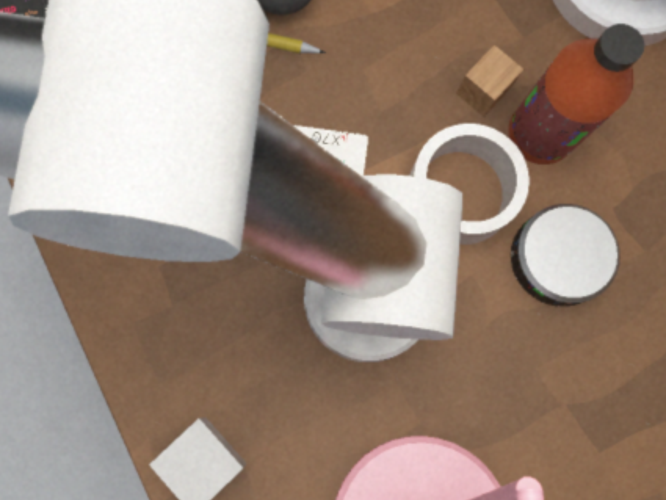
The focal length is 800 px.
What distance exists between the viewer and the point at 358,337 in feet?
2.169

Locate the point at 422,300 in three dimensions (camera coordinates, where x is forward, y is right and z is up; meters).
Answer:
(0.472, 0.052, -0.029)

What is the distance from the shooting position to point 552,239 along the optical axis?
2.247 feet

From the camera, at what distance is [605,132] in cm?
74.3

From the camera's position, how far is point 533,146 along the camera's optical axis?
27.64 inches

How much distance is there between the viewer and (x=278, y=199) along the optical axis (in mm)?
330

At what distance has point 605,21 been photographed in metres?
0.726

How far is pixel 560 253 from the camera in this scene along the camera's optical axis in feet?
2.241

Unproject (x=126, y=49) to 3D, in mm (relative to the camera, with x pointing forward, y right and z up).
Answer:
(258, -67, 65)

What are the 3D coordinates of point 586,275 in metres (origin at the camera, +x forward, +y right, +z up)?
(0.680, 0.210, -0.021)

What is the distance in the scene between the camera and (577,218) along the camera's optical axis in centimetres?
68.9

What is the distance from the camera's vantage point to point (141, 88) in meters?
0.255
